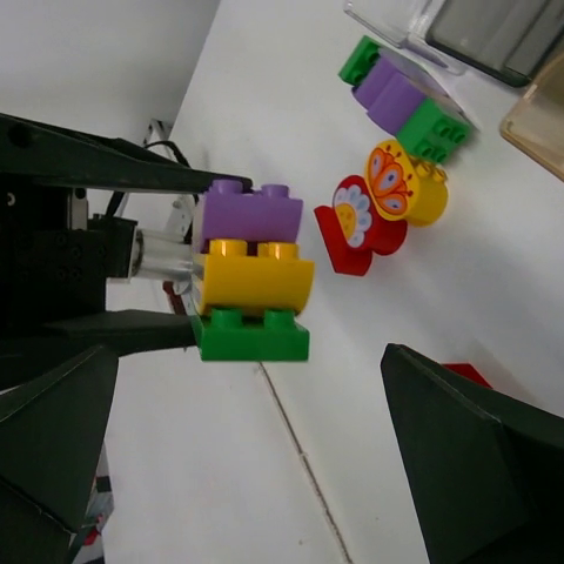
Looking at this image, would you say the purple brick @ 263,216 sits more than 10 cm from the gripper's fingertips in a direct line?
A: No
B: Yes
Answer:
A
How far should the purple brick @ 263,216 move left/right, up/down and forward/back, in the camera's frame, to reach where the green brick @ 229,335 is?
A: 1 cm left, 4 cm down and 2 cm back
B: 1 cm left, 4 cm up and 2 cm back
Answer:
A
